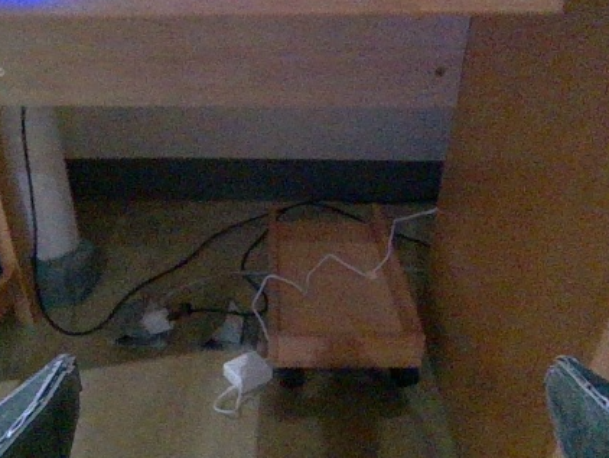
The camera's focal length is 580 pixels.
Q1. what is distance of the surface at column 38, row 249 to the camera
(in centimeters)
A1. about 107.5 cm

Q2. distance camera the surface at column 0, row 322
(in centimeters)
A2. about 105.5 cm

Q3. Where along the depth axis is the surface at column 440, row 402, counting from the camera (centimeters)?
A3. about 90.1 cm

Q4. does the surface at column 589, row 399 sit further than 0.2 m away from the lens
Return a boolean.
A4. false

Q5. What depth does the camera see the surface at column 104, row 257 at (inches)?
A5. about 47.5 in

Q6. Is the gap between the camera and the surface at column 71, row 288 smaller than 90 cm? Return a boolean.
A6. false

